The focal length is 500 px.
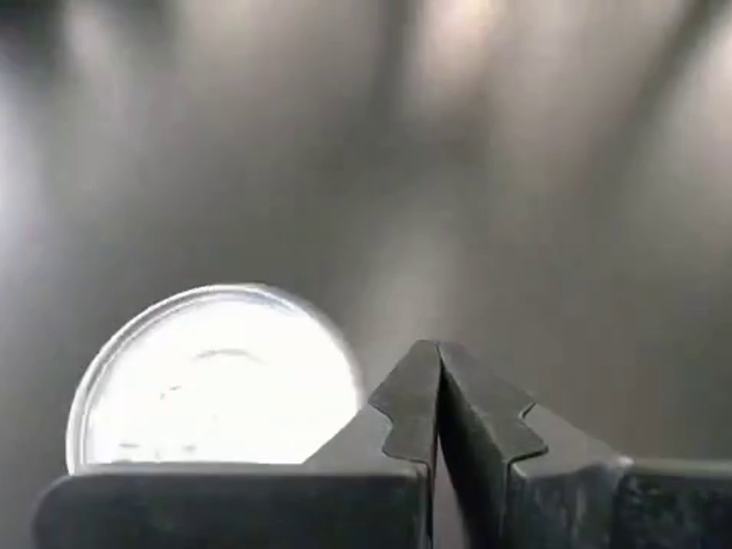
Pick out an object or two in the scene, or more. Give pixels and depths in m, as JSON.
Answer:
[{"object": "lid", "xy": [215, 380], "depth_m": 0.182}]

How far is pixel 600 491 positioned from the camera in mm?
39

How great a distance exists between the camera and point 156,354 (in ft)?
0.608

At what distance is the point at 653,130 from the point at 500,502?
245 millimetres

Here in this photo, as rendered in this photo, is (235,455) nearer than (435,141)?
Yes

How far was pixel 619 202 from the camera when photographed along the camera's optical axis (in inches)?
8.81

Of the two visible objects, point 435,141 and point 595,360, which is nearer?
point 595,360

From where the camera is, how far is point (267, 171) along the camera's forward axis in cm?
22.1

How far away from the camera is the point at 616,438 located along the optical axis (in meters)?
0.179

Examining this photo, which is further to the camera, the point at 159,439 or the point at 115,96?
the point at 115,96

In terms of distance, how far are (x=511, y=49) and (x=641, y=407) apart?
0.192 metres

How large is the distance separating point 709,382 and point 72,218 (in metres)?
0.266

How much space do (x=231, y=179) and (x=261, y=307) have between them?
62mm

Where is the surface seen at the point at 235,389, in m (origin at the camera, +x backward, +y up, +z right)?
(-0.181, -0.042, -0.047)

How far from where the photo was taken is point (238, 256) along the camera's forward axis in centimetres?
20.3

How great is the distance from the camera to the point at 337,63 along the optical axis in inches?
9.87

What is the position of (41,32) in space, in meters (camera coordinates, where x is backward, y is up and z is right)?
(-0.249, 0.118, -0.157)

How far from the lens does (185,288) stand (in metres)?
0.196
